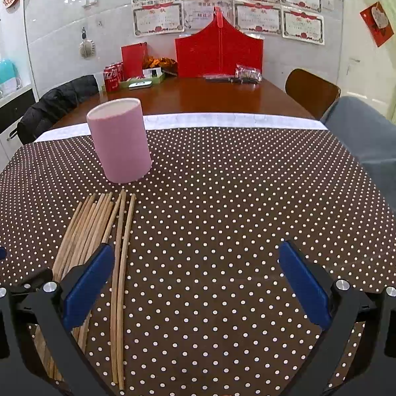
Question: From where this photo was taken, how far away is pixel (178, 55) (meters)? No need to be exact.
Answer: I'd say 0.77 meters.

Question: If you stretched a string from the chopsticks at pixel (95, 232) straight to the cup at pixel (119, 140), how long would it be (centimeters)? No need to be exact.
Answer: roughly 12 centimeters

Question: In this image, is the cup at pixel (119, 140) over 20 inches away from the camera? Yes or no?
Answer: No

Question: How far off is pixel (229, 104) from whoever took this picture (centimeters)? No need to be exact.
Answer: Approximately 53 centimeters.

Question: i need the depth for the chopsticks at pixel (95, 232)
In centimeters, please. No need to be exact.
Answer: The chopsticks at pixel (95, 232) sits about 22 centimeters away.

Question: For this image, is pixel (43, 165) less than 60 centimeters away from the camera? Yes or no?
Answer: Yes

